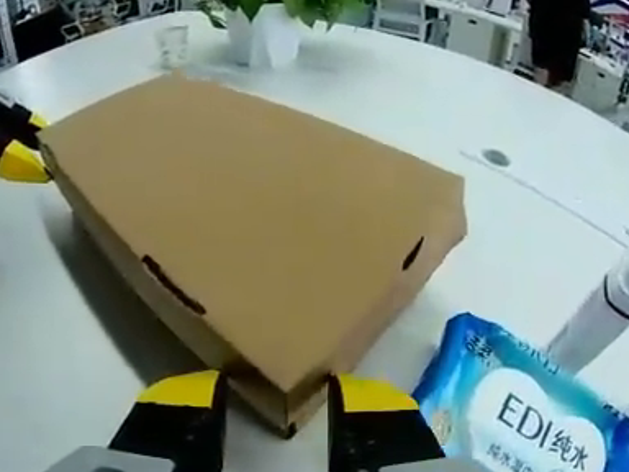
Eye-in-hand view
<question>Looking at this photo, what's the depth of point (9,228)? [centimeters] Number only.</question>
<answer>25.5</answer>
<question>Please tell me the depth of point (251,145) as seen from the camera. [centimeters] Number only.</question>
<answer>19.4</answer>
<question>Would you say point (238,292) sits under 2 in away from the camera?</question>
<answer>No</answer>
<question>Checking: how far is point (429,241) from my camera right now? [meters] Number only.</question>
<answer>0.151</answer>
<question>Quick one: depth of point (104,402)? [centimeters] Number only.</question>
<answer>16.3</answer>
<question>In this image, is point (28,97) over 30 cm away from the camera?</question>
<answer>Yes</answer>
